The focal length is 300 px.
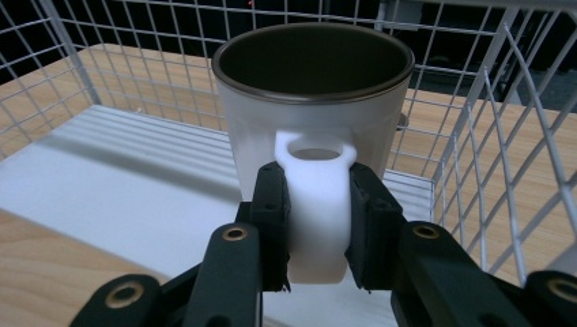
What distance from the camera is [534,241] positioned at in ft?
0.74

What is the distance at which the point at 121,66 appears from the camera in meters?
0.48

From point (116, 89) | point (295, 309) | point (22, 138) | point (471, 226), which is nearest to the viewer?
point (295, 309)

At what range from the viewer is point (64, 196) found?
0.25 metres

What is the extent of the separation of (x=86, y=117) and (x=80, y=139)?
4.5cm

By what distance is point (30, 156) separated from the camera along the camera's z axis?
0.958ft

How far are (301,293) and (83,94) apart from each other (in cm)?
39.9

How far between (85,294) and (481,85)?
0.30 metres

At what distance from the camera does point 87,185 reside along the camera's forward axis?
261mm

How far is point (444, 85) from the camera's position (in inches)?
54.52

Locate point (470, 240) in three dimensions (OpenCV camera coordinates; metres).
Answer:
(0.143, 0.059, 0.229)

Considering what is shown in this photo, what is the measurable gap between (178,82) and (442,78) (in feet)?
4.63

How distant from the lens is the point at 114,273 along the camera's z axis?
21.3 cm

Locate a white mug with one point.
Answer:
(313, 116)

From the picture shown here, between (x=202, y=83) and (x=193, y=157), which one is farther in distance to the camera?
(x=202, y=83)

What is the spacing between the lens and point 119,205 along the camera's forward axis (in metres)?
0.24

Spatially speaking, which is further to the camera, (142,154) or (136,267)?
(142,154)

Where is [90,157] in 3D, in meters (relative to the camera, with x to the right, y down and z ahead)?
(-0.193, -0.007, 0.288)
